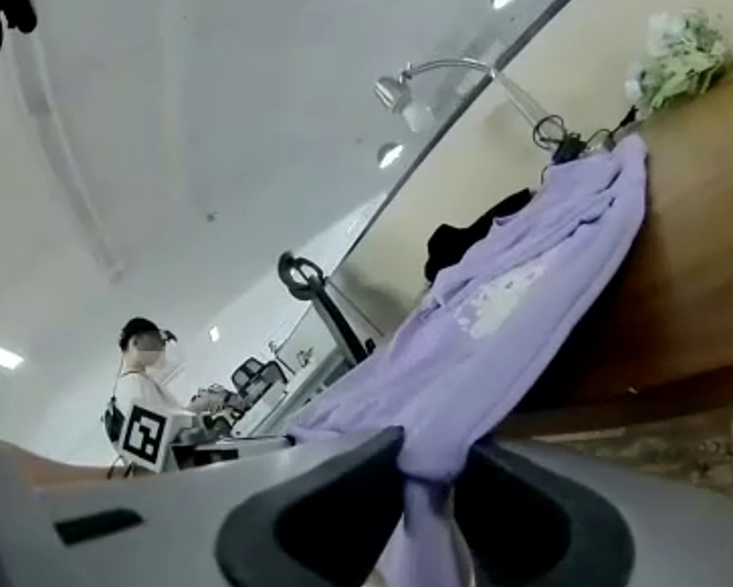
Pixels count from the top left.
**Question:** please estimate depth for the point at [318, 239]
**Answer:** 552.5 centimeters or so.

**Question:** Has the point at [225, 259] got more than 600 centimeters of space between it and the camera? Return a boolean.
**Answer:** False

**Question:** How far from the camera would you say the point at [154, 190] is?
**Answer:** Maybe 327.8 centimeters.

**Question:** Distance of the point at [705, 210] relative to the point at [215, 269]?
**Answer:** Looks like 510.4 centimeters.

